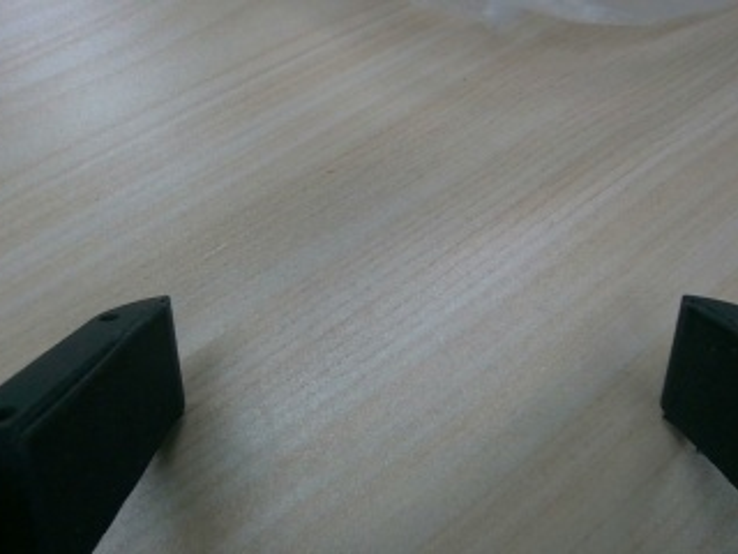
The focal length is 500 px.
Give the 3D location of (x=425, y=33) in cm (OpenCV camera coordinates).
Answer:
(1.7, -7.4, 15.1)

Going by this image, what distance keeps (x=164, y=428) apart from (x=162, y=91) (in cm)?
10.0

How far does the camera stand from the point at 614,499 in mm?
91

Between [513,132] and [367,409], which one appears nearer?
[367,409]

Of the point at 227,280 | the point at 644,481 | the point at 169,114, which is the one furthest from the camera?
the point at 169,114

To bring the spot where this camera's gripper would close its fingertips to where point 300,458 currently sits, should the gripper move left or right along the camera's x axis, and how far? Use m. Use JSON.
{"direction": "left", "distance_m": 0.025}

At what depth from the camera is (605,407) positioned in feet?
0.33

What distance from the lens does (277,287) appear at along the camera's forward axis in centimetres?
11.2

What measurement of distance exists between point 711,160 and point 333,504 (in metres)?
0.12

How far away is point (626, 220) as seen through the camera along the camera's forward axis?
0.12 m

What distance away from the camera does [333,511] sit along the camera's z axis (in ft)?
0.30

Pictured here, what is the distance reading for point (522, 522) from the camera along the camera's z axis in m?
0.09

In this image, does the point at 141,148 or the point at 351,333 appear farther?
the point at 141,148

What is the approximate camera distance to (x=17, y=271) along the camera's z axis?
116 mm

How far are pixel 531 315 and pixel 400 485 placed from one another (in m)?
0.04

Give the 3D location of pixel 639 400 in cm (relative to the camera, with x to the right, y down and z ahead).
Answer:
(5.5, 2.5, 9.9)

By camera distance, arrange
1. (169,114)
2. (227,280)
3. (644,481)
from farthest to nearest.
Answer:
1. (169,114)
2. (227,280)
3. (644,481)

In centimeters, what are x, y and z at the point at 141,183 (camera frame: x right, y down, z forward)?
(-5.7, -2.3, 12.6)

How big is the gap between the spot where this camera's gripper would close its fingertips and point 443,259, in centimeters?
1.3

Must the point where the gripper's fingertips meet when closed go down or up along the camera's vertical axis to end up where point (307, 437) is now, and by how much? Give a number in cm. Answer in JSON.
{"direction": "down", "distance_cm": 2.4}

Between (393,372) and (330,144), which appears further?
(330,144)

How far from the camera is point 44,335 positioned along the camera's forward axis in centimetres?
10.8

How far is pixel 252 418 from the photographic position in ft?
0.33

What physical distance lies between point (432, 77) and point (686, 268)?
8.3 centimetres

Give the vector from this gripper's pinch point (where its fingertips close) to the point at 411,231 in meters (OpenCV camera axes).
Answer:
(-0.002, -0.018, 0.005)

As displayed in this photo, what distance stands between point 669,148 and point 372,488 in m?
0.11

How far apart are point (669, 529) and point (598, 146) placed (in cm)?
9.0
